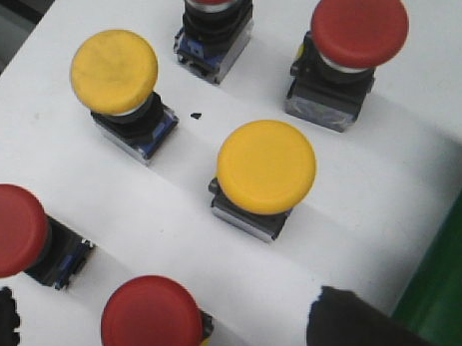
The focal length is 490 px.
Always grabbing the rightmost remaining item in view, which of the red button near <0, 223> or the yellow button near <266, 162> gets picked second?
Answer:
the red button
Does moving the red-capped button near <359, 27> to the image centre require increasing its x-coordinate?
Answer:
no
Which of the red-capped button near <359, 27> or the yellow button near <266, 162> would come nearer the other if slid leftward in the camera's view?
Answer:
the red-capped button
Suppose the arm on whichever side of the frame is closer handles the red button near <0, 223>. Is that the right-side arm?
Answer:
no
